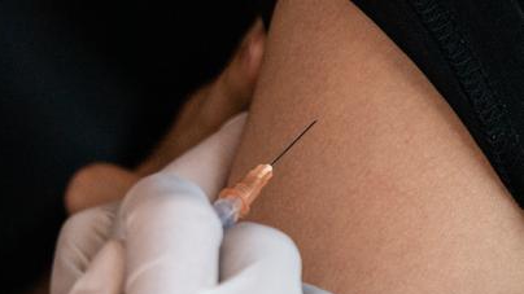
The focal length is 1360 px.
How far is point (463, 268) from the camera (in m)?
0.359
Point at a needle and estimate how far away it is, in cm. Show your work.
Location: (248, 188)
Opposite edges: (219, 220), (314, 119)
Size in the image = √((314 − 219)² + (220 − 119)²) = 139 px
Real size ≈ 3.5 cm
Depth = focal length × real size / size in the image = 1360 × 3.5 / 139 = 34.2 cm
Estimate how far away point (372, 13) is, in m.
0.372
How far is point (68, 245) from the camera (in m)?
0.381
